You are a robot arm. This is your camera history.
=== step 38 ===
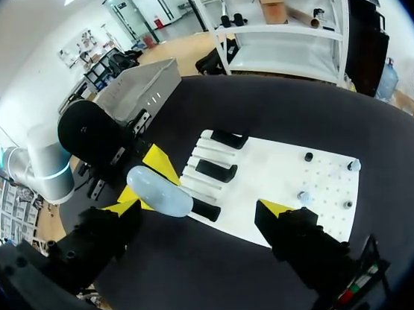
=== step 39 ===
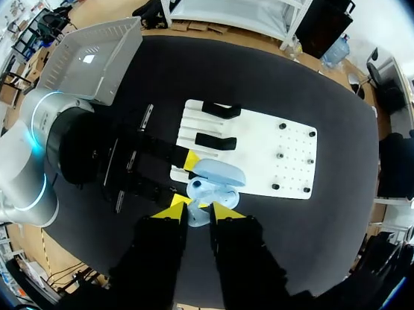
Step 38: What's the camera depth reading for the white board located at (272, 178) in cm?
21.8 centimeters
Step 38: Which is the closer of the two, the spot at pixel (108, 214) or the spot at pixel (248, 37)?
the spot at pixel (108, 214)
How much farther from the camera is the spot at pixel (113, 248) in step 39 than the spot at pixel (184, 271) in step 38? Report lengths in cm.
7.0 centimeters
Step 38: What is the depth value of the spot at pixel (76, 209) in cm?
35.0 centimeters
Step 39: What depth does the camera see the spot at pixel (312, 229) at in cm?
28.0 centimeters
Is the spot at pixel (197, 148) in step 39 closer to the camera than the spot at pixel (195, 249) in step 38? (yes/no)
no
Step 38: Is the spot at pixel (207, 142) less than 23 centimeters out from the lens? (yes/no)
no
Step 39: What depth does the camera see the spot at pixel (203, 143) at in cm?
26.5 centimeters
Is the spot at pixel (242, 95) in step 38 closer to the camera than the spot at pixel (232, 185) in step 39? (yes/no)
no
